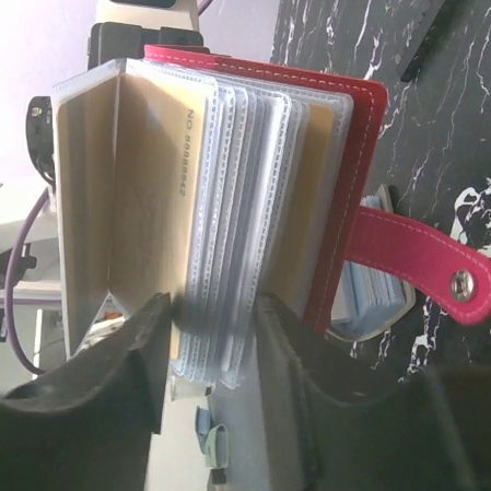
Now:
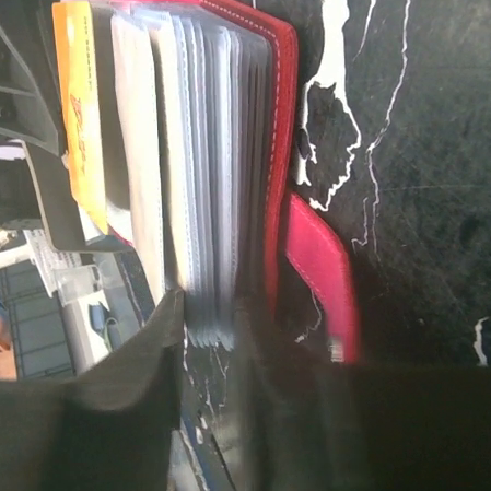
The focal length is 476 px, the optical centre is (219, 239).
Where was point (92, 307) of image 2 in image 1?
[200, 410]
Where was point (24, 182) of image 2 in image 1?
hidden
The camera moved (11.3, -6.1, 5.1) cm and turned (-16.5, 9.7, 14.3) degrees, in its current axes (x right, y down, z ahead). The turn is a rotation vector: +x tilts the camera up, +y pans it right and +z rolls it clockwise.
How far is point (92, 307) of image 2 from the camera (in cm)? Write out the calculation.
Same point in image 1: (200, 410)
Lens distortion: small
Corrected for the turn = (200, 410) rotated by (16.5, -9.7, -14.3) degrees = (147, 278)
Parallax in x = 147 - 92 = 55 px
Pixels from centre = 147 - 219 = -72 px
Depth = (focal length · move right - pixels from centre · move ahead) / parallax = (476 · 11.3 - (-72) · 5.1) / 55 = (5378.8 - (-367.2)) / 55 = 5746 / 55 = 104.5 cm
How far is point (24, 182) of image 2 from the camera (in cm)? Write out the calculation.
Same point in image 1: hidden, so can't triangulate
Estimated depth ≈ 58.7 cm
